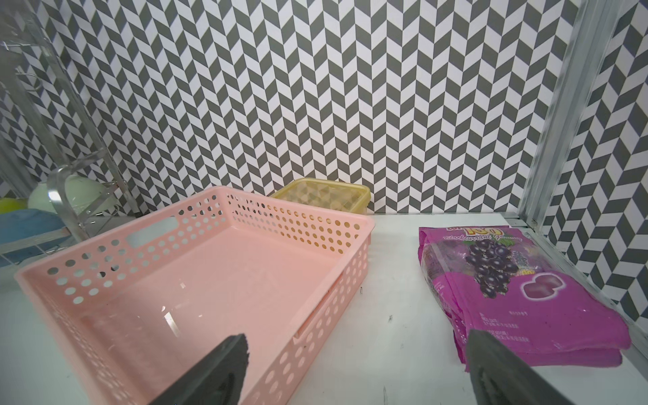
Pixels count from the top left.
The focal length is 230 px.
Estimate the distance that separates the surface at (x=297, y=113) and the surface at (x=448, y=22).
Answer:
My estimate is 28cm.
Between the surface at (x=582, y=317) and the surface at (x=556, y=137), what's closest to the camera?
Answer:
the surface at (x=582, y=317)
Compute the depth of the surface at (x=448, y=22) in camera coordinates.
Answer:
Around 35cm.
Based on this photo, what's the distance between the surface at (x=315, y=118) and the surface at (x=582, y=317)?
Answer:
42cm
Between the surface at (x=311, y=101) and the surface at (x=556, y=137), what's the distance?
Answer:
~42cm
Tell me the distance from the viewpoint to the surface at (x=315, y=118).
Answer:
I'd say 44cm.
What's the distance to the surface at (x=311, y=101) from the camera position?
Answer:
Its depth is about 43cm.
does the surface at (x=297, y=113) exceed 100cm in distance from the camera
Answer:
no
